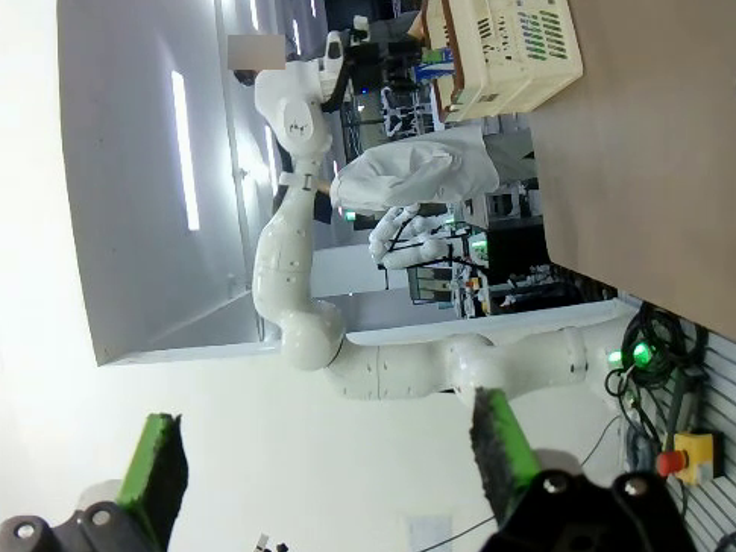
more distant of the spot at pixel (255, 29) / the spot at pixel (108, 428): spot at pixel (255, 29)
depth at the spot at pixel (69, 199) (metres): 1.9
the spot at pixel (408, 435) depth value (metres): 2.0
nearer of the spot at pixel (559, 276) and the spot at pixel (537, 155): spot at pixel (537, 155)
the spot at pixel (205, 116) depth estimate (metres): 3.4
